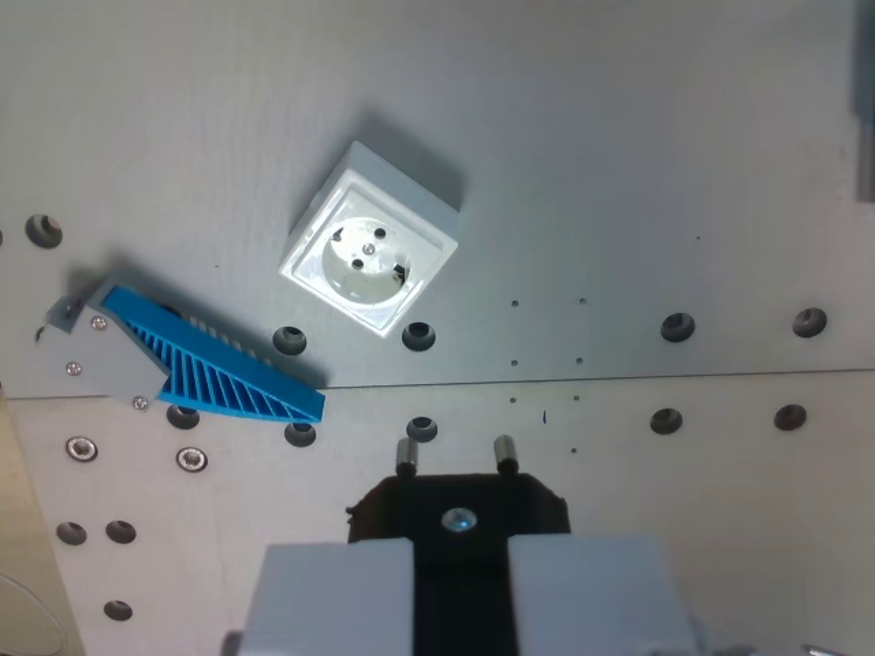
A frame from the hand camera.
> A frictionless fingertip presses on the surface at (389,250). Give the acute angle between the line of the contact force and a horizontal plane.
~78 deg
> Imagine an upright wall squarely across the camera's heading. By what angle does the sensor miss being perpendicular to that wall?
~28 deg
